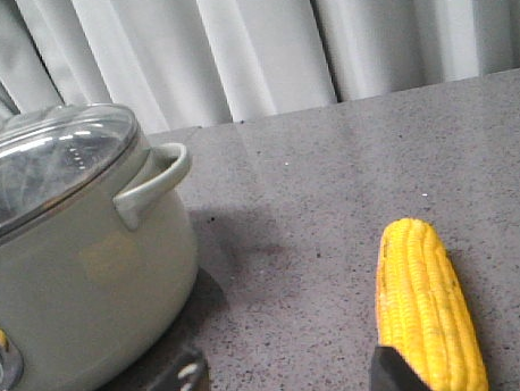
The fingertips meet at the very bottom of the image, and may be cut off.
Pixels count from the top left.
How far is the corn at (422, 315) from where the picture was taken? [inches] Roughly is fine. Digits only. 11
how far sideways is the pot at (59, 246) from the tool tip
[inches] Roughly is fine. 5 to the left
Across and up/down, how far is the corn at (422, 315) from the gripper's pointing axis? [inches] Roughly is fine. 3 to the right, then 3 down
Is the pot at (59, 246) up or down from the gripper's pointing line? down
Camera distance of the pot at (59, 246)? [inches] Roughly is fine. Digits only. 13
